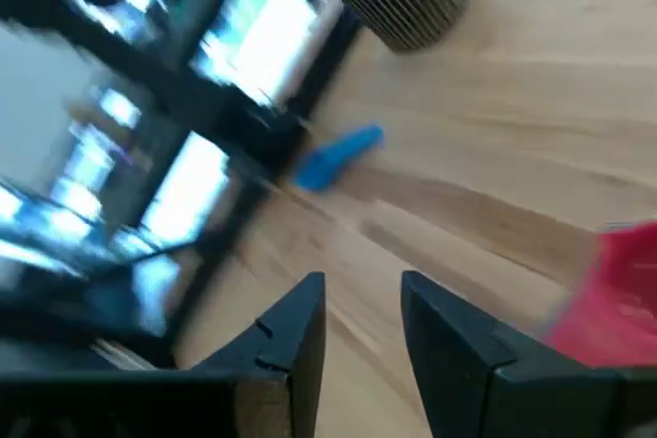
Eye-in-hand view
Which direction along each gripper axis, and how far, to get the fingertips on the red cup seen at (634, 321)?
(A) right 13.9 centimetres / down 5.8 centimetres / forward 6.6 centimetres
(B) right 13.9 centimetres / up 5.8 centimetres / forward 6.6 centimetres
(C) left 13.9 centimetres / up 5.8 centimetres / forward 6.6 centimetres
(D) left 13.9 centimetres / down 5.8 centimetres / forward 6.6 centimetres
A
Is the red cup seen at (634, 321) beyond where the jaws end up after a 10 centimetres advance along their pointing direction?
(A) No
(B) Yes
A
